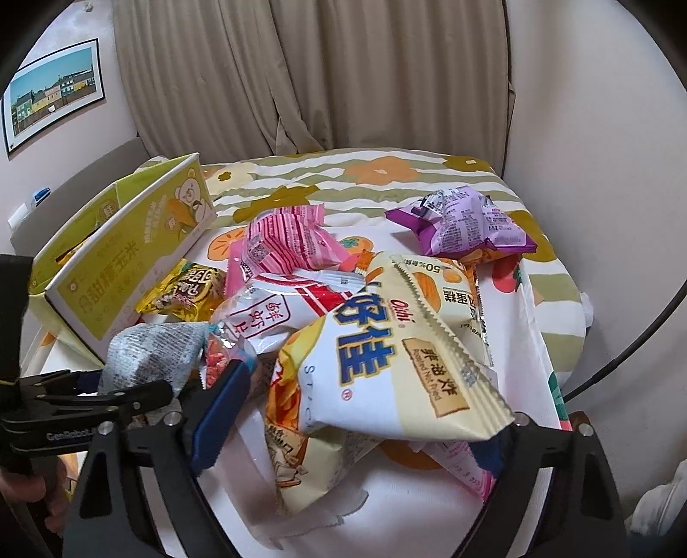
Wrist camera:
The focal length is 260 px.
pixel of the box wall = x=129, y=253
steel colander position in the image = no steel colander visible
